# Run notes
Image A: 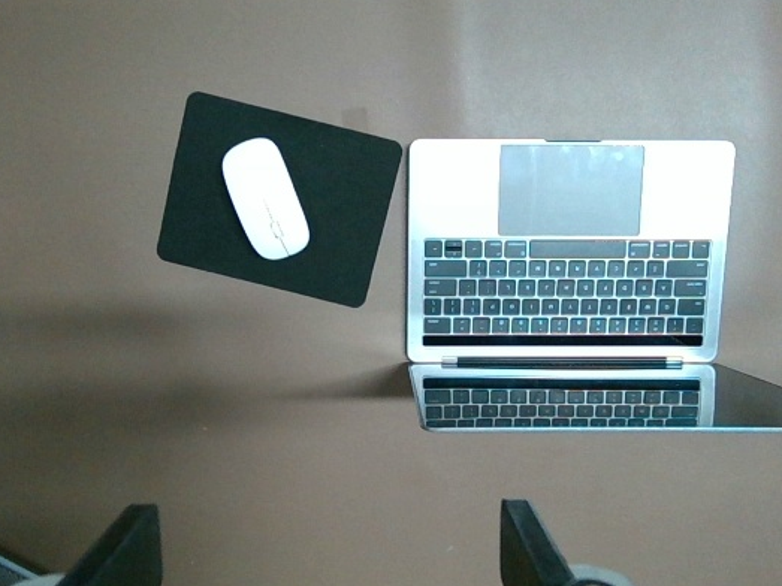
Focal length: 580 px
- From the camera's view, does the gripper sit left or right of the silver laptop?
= left
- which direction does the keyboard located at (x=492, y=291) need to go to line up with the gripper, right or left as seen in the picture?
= left
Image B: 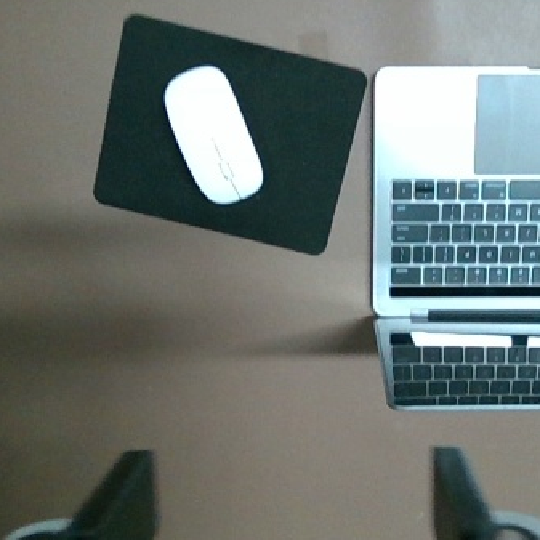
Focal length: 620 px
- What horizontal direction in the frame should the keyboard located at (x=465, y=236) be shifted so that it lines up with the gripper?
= left
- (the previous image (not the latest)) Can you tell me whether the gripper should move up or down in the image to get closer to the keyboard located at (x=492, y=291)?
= up
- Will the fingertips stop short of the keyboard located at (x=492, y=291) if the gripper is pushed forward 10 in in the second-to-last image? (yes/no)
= Yes.
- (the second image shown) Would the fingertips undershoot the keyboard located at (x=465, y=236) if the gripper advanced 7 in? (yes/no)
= Yes.
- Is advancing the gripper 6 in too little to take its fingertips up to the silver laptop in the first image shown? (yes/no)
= Yes.
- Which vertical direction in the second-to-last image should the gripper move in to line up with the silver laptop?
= up
